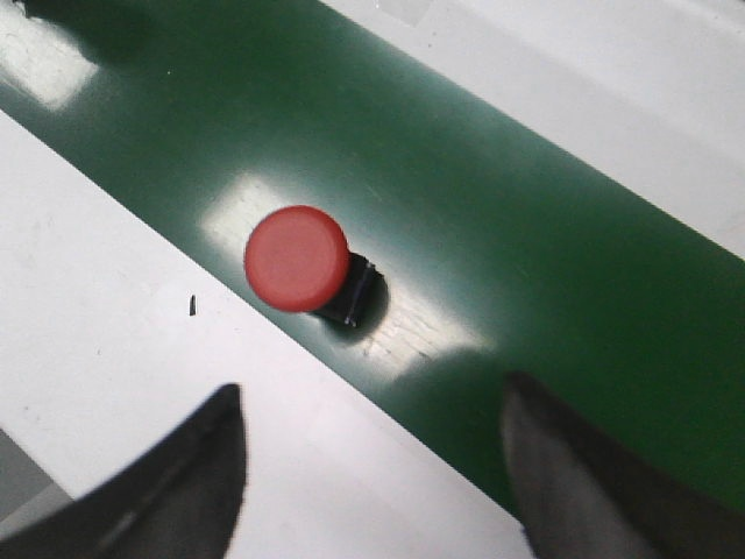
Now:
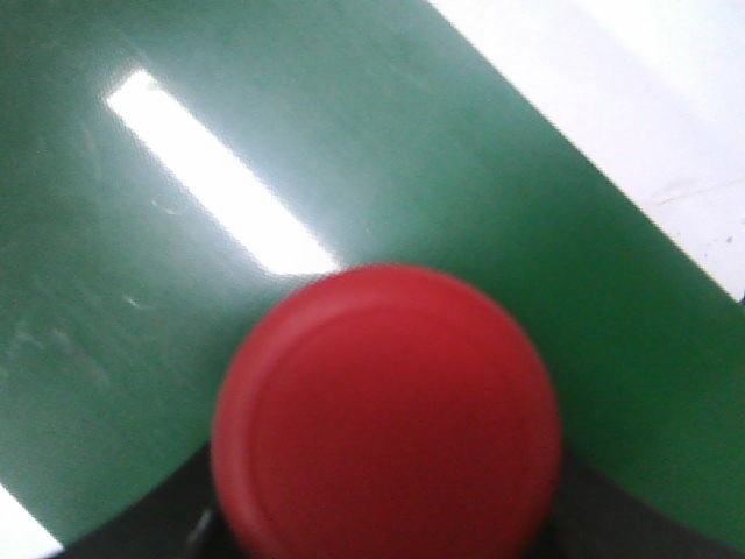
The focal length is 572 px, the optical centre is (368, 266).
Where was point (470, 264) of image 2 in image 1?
[618, 283]
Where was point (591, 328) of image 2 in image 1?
[695, 309]
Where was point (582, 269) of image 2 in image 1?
[683, 277]
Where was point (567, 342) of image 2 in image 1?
[682, 318]
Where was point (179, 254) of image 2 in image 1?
[460, 299]
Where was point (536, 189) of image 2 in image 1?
[647, 237]
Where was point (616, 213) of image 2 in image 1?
[697, 244]
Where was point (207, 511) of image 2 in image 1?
on the gripper
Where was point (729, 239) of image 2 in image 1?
out of view
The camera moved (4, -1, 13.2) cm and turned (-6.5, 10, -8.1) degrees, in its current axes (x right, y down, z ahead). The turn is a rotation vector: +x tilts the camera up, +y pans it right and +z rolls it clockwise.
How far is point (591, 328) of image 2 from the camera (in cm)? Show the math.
Same point in image 1: (695, 309)
Lens distortion: small
Corrected for the turn = (695, 309) rotated by (6.5, -10, 8.1) degrees = (568, 278)
Parallax in y = 278 - 328 = -50 px
Pixels from centre = 278 - 266 = 12 px
Depth = (focal length * move down - pixels from centre * move ahead) / parallax = (572 * (-1) - 12 * 13.2) / (-50) = (-572 - 158.4) / (-50) = -730.4 / (-50) = 14.6 cm
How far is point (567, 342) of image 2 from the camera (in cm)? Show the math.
Same point in image 1: (682, 318)
Lens distortion: small
Corrected for the turn = (682, 318) rotated by (6.5, -10, 8.1) degrees = (556, 285)
Parallax in y = 285 - 342 = -57 px
Pixels from centre = 285 - 266 = 19 px
Depth = (focal length * move down - pixels from centre * move ahead) / parallax = (572 * (-1) - 19 * 13.2) / (-57) = (-572 - 250.8) / (-57) = -822.8 / (-57) = 14.4 cm
